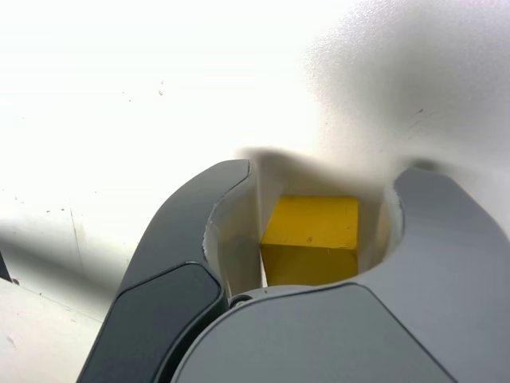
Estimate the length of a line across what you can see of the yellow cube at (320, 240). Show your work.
Real span ~ 3.9 cm
Endpoints: (261, 240), (356, 240)
Span in pixels = 356 - 261 = 95 px
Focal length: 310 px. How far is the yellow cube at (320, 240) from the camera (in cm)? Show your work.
Distance from the camera = focal length * real span / span in pixels = 310 * 3.9 / 95 = 12.7 cm
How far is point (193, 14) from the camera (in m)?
0.133
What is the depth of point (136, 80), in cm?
15.7
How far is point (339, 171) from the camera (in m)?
0.150
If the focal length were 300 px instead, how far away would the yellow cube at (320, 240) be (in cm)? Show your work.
Distance from the camera = focal length * real span / span in pixels = 300 * 3.9 / 95 = 12.3 cm
